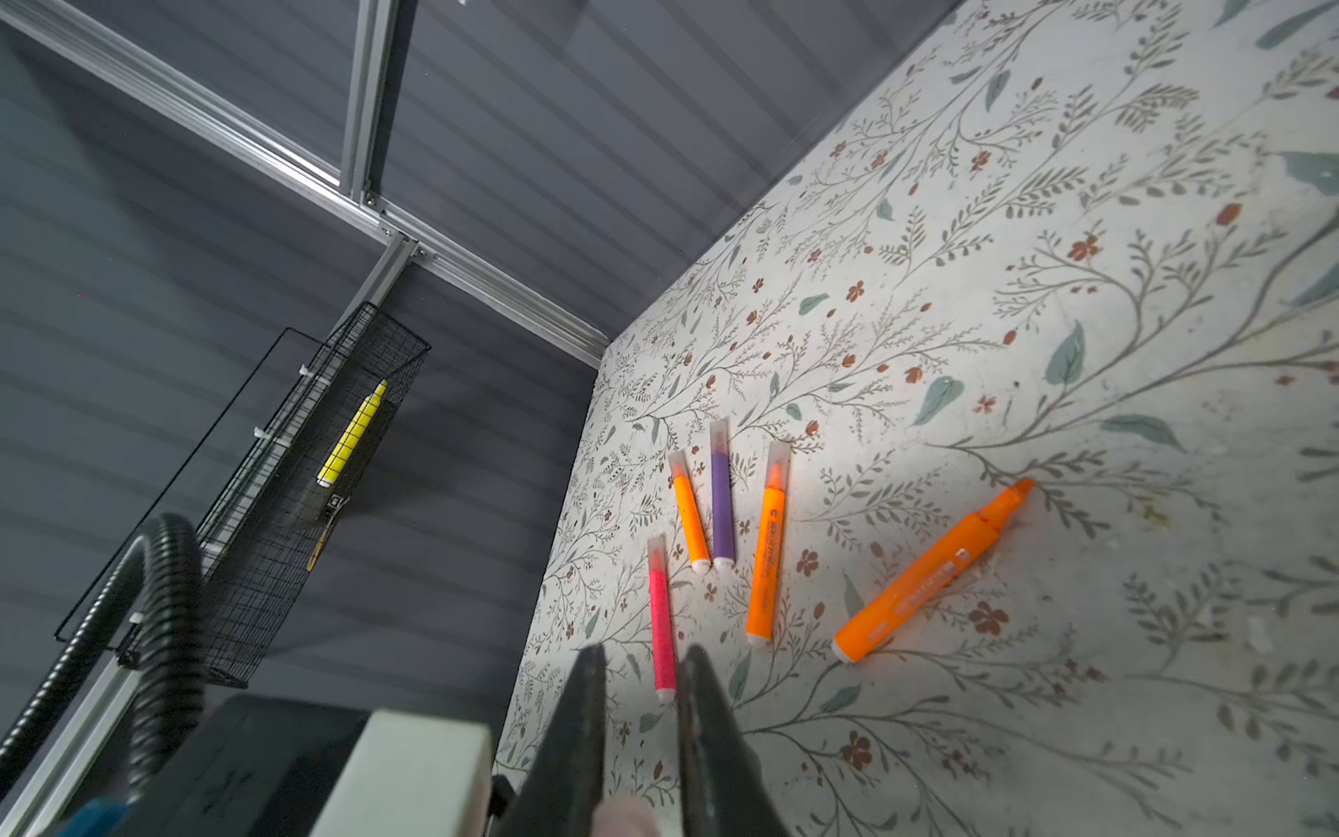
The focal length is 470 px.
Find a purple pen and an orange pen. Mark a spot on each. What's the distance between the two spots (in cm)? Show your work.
Purple pen: pixel (722, 510), depth ≈ 37.8 cm
Orange pen: pixel (973, 536), depth ≈ 21.7 cm
Offset across the image ≈ 9.3 cm
Depth offset = 37.8 - 21.7 = 16.1 cm
Total distance = sqrt(offset across the image^2 + depth offset^2) = sqrt(9.3^2 + 16.1^2) = 18.6 cm
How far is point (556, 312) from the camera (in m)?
0.872
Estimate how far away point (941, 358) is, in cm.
28.2
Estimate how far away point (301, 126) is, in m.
0.672
